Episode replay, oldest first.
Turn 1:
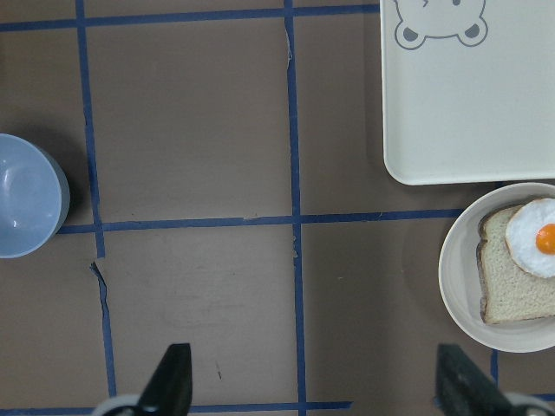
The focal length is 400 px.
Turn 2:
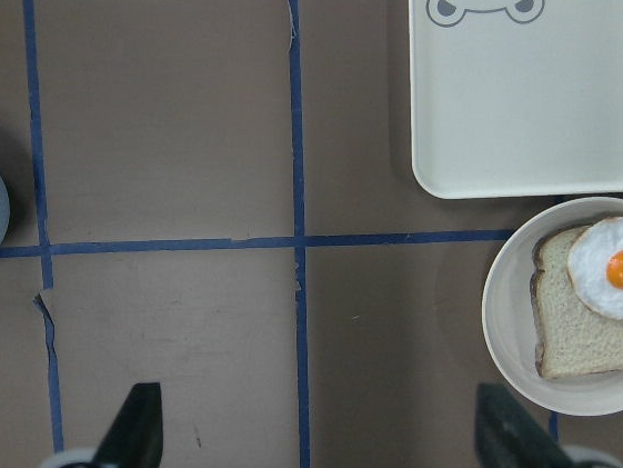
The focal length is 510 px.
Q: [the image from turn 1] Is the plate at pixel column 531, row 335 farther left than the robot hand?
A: Nope.
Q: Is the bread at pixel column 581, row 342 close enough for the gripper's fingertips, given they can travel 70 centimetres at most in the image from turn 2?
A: Yep.
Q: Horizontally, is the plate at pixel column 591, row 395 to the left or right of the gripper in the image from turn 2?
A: right
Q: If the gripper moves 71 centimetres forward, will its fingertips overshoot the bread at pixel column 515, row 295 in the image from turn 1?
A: Yep.
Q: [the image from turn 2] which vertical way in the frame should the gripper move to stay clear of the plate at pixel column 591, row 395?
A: up
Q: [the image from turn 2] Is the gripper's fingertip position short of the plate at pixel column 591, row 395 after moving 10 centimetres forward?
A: Yep.
